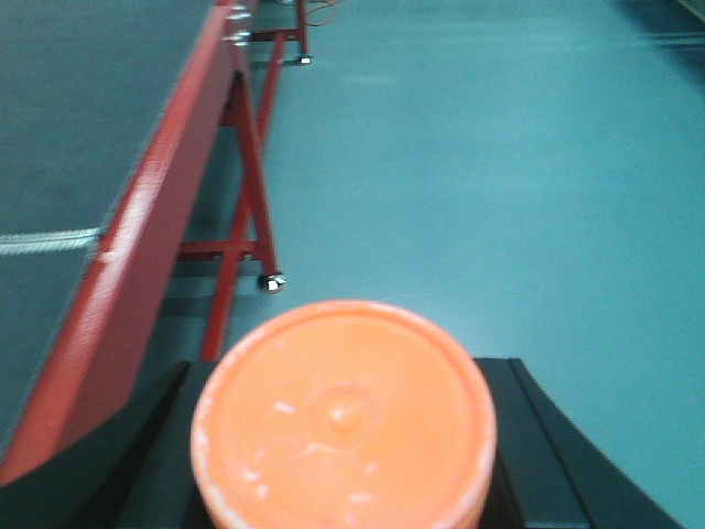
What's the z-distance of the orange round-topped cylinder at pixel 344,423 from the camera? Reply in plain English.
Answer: Looks like 9 centimetres.
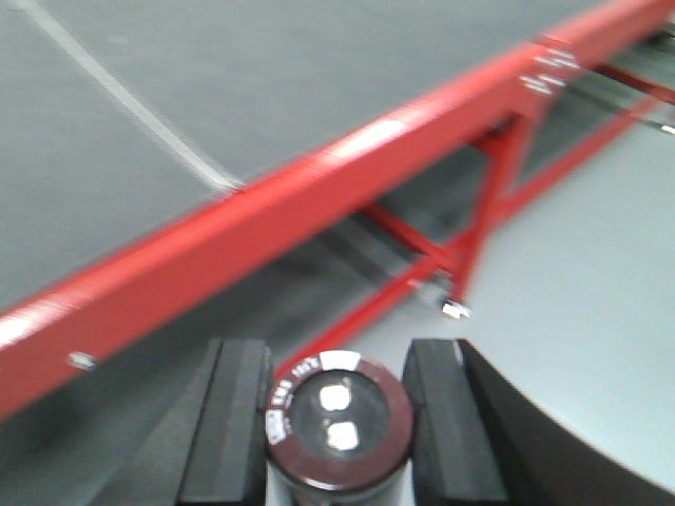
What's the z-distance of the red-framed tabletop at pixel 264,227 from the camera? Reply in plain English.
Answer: Looks like 59 centimetres.
